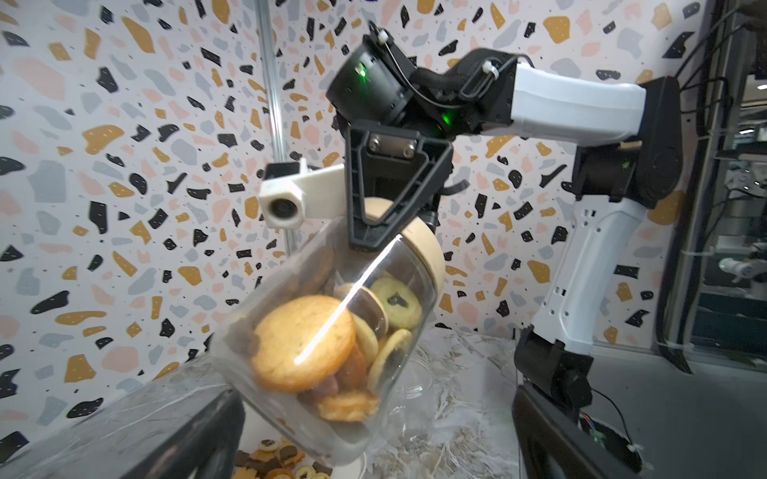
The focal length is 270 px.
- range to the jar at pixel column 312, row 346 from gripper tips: 1.2 inches
